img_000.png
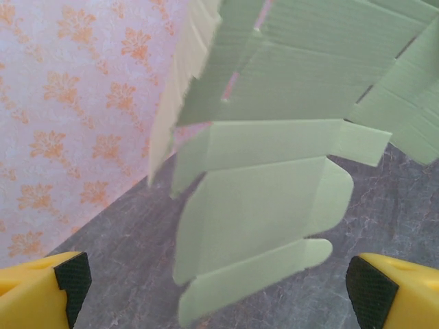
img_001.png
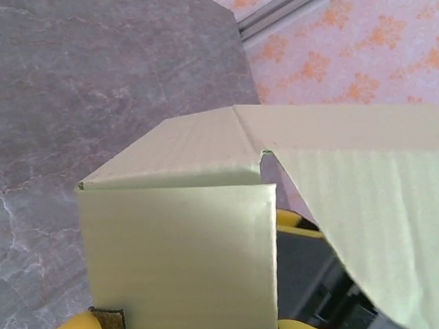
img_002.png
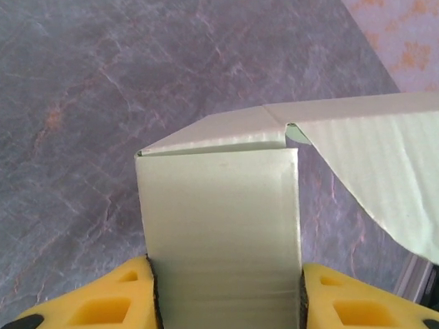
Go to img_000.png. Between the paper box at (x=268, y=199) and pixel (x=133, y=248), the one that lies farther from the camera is pixel (x=133, y=248).
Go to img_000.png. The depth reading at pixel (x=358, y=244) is 13 in.
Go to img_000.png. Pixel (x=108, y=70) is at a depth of 18 in.
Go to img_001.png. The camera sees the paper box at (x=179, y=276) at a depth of 3 in.
